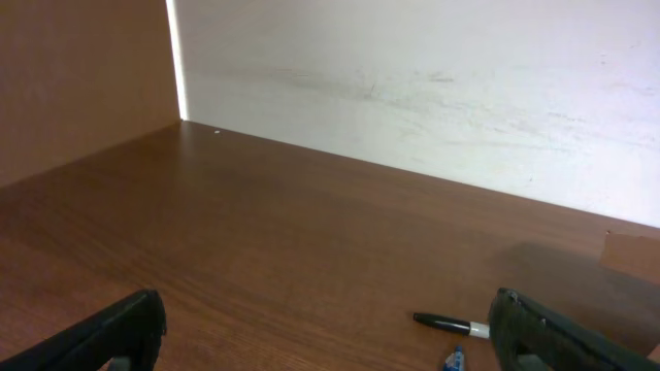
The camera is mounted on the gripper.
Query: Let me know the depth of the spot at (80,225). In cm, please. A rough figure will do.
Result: 40 centimeters.
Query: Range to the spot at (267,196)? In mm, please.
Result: 497 millimeters.
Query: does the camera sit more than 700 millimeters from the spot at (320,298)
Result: No.
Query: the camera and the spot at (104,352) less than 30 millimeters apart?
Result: No.
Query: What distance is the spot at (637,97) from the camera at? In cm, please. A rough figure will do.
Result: 47 centimeters.
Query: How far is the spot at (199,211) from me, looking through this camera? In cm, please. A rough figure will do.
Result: 45 centimeters.
